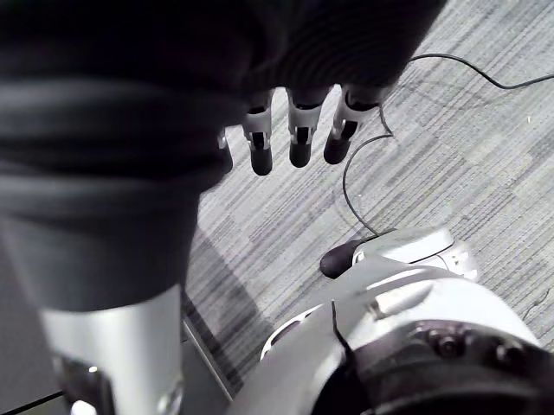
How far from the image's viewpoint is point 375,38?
0.212 ft

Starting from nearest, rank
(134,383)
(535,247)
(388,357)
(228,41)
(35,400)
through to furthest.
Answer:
(228,41) → (134,383) → (388,357) → (35,400) → (535,247)

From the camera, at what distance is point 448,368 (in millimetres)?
87

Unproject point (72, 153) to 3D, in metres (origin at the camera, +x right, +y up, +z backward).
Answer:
(-0.035, 0.011, -0.046)

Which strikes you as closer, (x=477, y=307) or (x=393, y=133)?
(x=477, y=307)

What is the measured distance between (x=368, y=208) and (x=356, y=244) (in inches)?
3.89

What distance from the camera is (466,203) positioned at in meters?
0.553

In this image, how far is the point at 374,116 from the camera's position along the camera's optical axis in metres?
0.639

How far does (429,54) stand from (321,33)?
739 millimetres

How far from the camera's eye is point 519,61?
21.47 inches

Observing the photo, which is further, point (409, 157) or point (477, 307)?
point (409, 157)

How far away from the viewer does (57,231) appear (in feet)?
0.166

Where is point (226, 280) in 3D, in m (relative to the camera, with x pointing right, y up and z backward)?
(-0.115, -0.173, -0.700)

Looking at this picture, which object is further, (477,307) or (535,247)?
(535,247)

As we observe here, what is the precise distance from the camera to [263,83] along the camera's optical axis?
71mm

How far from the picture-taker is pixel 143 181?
0.054 m

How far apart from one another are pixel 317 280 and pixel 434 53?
0.596 metres

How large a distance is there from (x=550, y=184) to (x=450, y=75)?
0.307 m

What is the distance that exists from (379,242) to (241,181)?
1.440 ft

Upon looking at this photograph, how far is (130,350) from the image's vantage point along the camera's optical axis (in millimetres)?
70

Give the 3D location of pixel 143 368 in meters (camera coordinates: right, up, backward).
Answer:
(-0.036, -0.044, -0.075)

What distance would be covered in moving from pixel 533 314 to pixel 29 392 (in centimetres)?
75.2

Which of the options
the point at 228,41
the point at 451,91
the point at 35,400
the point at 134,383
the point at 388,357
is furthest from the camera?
the point at 451,91
